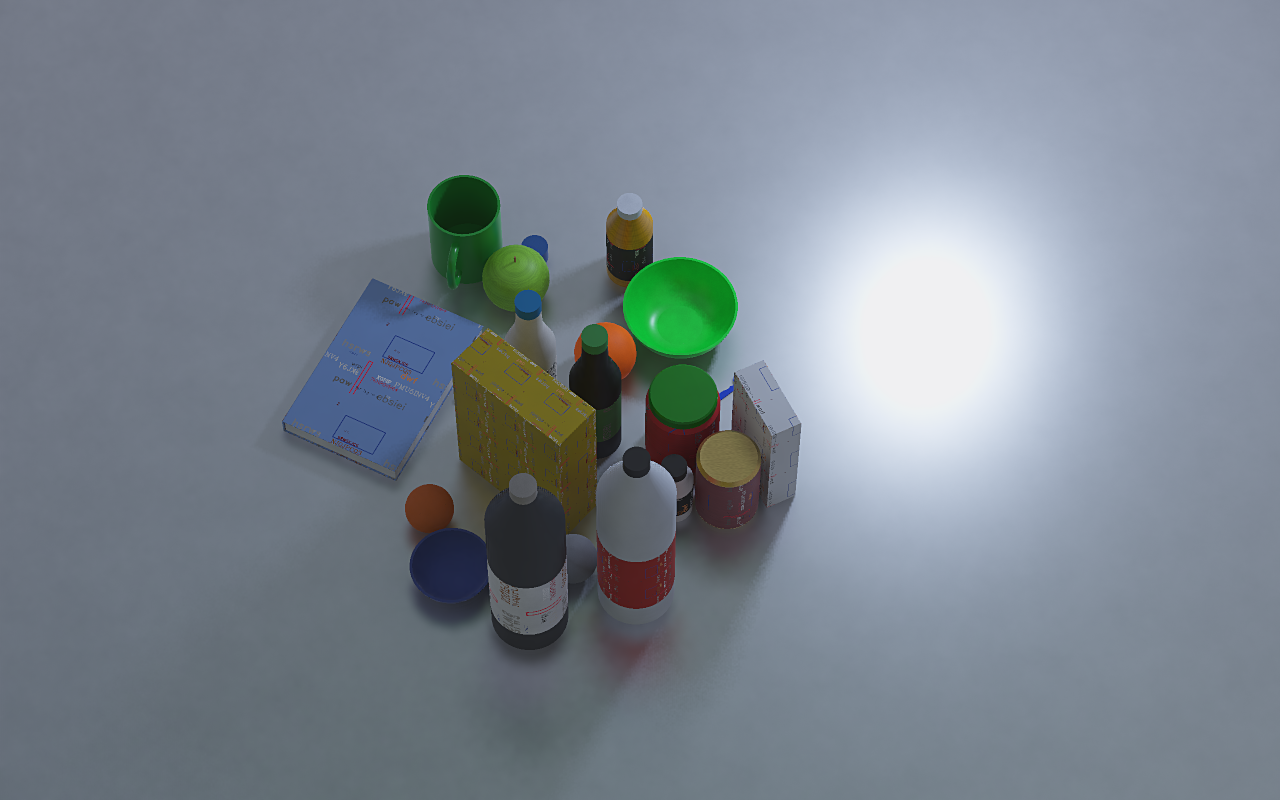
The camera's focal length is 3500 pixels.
The Euclidean distance from the bottle at (527, 564) to the mug at (463, 228) measures 2 ft.
The photo places the box at (524, 425) at a depth of 13 ft.
Seen from the camera, the bottle at (527, 564) lies at a depth of 12 ft.
The distance separating the box at (524, 425) and the spot at pixel (651, 366) is roughly 1 ft.
Relative to the camera, the spot at pixel (516, 606) sits at a depth of 13 ft.
